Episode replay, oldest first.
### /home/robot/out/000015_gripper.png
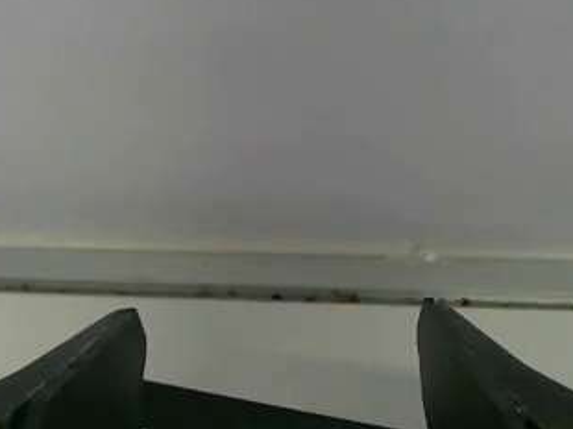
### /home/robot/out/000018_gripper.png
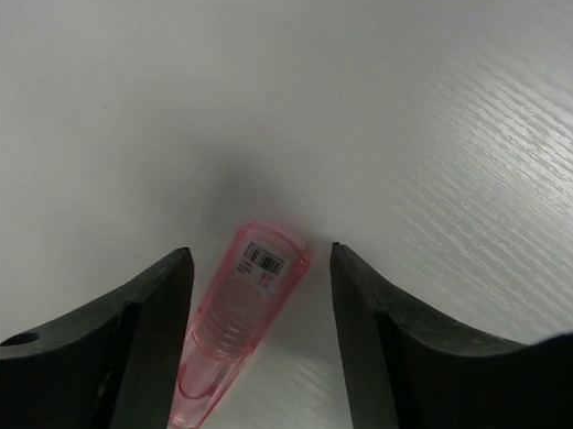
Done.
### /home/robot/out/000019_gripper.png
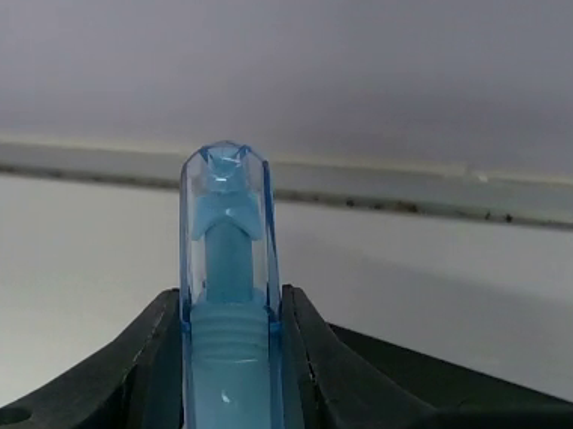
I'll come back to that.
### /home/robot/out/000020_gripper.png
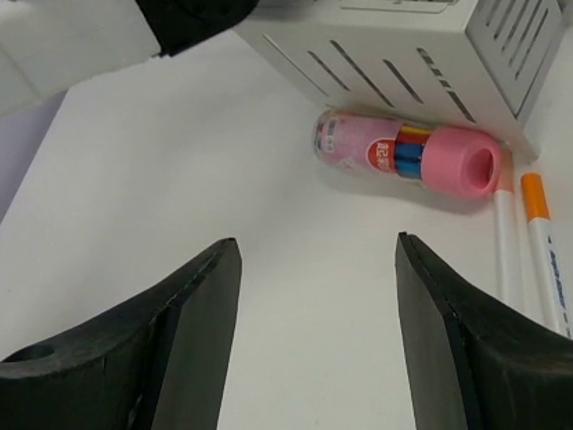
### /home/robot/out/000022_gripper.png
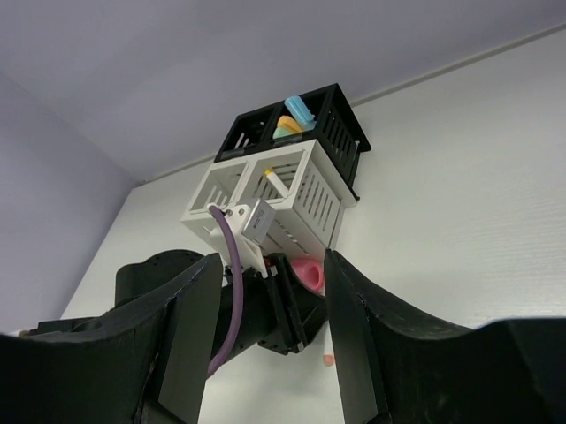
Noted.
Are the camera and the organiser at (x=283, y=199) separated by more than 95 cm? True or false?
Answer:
False
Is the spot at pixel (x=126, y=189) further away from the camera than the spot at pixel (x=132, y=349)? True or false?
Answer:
True
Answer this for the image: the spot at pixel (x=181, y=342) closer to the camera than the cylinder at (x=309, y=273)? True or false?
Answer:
True
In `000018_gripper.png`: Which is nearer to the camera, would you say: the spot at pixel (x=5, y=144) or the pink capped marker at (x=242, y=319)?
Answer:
The pink capped marker at (x=242, y=319)
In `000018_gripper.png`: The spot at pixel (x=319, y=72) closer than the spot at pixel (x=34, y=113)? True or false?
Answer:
True
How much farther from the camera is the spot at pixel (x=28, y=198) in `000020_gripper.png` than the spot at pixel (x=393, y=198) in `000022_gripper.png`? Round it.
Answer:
27 cm
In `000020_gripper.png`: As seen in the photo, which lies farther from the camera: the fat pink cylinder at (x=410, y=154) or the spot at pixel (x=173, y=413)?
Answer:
The fat pink cylinder at (x=410, y=154)
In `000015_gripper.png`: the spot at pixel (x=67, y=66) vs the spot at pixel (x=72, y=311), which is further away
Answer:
The spot at pixel (x=72, y=311)
